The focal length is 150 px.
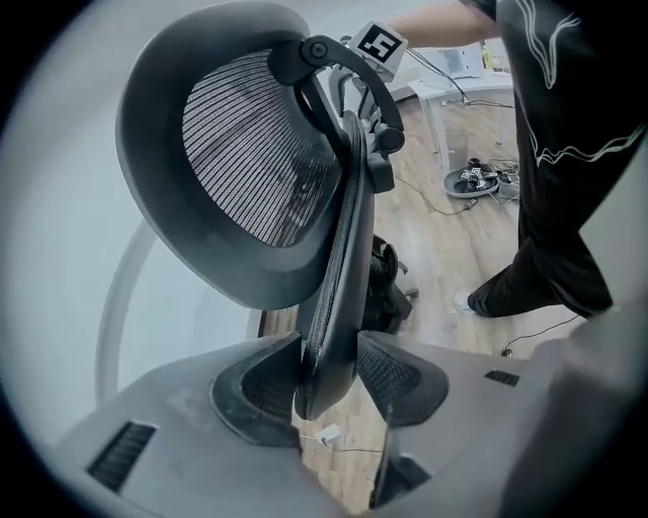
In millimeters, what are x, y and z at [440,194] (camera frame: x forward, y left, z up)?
(1055, -965, 533)

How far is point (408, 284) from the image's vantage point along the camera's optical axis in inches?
38.28

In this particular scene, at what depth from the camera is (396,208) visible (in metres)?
1.278

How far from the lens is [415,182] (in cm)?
125.5

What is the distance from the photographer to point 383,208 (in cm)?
136.8

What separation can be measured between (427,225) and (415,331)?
78.0 cm

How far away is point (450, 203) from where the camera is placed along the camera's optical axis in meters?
0.981

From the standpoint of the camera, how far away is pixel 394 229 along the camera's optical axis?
1212mm

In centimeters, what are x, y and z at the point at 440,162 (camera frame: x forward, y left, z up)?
(115.6, -113.7, 95.0)

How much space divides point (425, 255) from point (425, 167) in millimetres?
984

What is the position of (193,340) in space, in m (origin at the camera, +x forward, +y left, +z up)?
(0.950, 1.106, -0.693)

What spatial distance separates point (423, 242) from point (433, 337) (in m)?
0.658

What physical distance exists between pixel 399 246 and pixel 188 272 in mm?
1781

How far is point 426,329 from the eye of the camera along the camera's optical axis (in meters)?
0.786

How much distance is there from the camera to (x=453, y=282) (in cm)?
79.6

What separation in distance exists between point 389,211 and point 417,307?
86.0 centimetres

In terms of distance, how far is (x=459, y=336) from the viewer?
655mm
